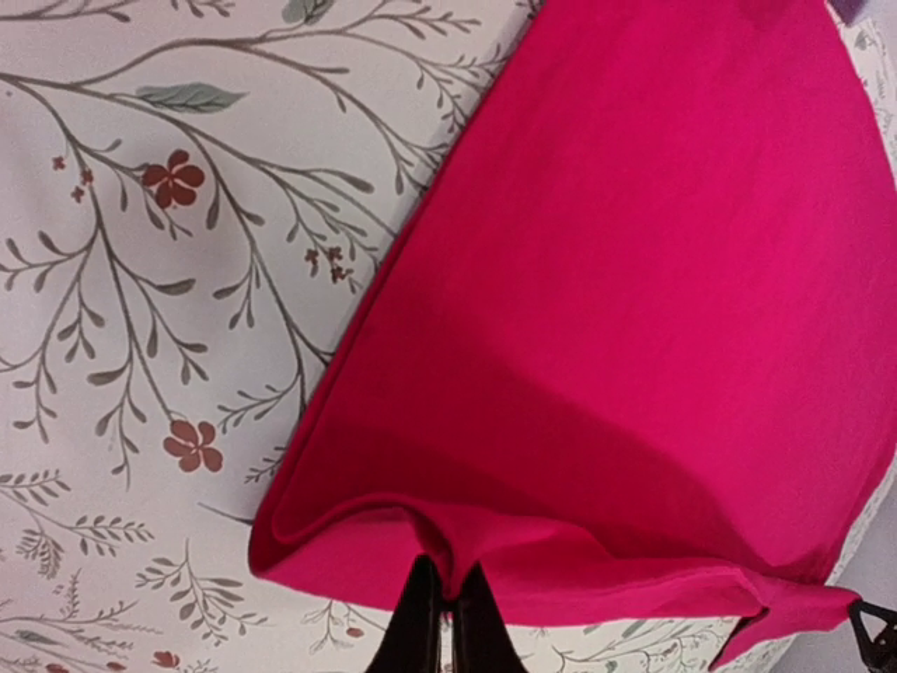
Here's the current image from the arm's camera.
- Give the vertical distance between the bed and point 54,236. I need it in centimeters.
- It's 0.0 centimetres up.
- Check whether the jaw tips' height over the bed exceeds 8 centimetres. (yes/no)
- no
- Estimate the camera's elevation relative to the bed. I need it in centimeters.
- The camera is at 13.1 centimetres.
